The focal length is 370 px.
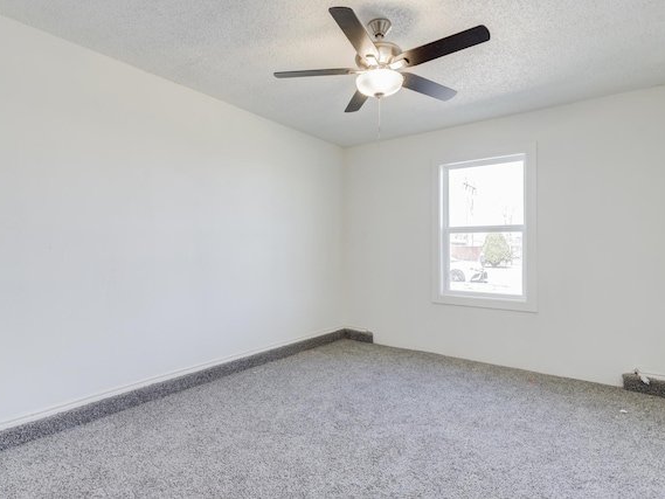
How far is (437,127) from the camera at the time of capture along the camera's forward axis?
3847 millimetres

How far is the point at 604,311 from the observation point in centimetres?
301

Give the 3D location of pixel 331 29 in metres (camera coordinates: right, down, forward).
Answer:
(-0.01, -1.26, 2.15)

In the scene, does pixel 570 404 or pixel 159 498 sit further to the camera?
pixel 570 404

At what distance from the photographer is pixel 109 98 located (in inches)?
102

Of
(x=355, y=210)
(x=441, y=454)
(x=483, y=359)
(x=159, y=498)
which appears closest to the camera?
(x=159, y=498)

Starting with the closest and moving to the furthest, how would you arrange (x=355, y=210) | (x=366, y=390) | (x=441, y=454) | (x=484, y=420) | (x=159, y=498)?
(x=159, y=498) < (x=441, y=454) < (x=484, y=420) < (x=366, y=390) < (x=355, y=210)

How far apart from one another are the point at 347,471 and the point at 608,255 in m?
2.66

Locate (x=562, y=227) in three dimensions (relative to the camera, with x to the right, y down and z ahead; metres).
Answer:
(2.00, -0.19, 3.20)

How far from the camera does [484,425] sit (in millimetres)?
2340

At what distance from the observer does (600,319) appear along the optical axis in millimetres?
3033

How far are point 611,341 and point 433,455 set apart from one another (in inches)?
79.0

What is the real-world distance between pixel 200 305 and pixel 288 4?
7.46 feet

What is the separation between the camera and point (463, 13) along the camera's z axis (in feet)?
6.56

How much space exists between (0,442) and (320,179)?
339 centimetres

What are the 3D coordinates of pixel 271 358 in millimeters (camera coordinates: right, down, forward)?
(-590, 1059, 3672)

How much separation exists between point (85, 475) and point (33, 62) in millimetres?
2315

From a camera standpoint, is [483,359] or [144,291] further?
[483,359]

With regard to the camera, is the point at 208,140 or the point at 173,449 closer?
the point at 173,449

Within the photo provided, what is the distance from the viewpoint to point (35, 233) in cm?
226

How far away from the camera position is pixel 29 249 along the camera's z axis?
2242 mm

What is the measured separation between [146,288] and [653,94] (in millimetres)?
4096

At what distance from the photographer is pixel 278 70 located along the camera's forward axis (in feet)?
8.82
